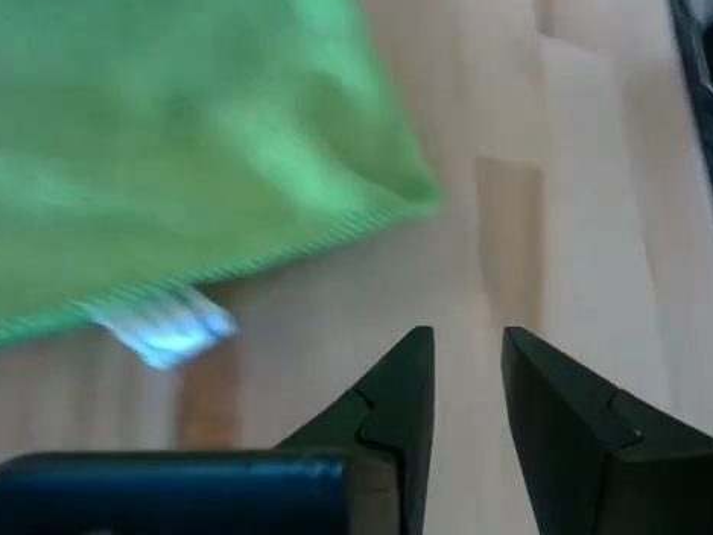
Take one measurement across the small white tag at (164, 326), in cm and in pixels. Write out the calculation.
True size: about 2.0 cm
Edges: (157, 291), (173, 367)
Size in the image = sqrt((173 - 157)^2 + (367 - 291)^2) = 78 px
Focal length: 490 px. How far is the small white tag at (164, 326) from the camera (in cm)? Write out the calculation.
Depth = focal length * true size / size in the image = 490 * 2.0 / 78 = 12.6 cm
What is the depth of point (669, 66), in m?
0.257
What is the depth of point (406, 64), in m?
0.186
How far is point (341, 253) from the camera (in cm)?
15.4
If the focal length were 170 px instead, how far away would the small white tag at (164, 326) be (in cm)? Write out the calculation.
Depth = focal length * true size / size in the image = 170 * 2.0 / 78 = 4.4 cm
